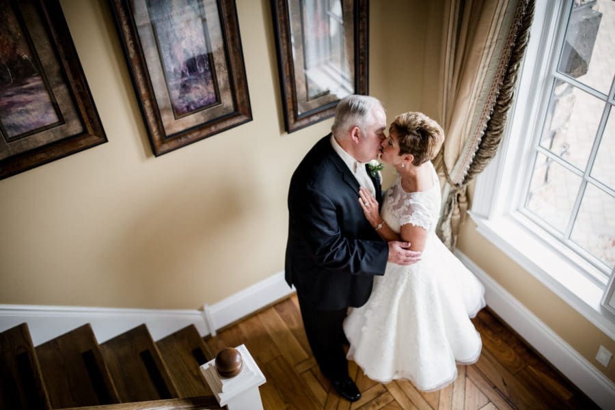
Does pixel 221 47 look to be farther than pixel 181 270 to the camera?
No

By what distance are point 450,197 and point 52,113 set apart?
6.77 feet

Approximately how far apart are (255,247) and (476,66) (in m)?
1.58

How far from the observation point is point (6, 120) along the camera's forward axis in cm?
199

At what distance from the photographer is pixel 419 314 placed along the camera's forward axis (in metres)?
2.43

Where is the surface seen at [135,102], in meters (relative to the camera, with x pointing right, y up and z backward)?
(-0.74, 0.44, -2.24)

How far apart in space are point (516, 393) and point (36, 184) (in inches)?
101

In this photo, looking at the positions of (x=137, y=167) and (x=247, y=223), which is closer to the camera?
(x=137, y=167)

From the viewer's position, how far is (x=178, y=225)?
2709 mm

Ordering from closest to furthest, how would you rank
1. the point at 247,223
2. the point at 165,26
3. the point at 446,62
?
the point at 165,26 < the point at 446,62 < the point at 247,223

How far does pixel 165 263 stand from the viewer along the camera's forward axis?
281 centimetres

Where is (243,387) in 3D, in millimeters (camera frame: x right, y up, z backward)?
(-220, -629, -1792)

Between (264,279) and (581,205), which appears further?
(264,279)

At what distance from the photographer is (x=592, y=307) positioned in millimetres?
2451

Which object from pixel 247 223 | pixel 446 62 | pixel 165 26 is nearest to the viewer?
pixel 165 26

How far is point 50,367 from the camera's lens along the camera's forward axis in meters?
2.59

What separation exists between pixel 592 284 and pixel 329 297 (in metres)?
1.29

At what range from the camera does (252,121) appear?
258 cm

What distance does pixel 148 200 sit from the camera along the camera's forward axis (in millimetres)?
2537

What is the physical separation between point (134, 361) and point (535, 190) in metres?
2.32

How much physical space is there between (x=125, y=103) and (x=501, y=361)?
2395 millimetres

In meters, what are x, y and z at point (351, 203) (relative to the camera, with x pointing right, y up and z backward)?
(0.19, 0.00, -2.23)

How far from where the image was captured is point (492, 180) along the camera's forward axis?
276 cm
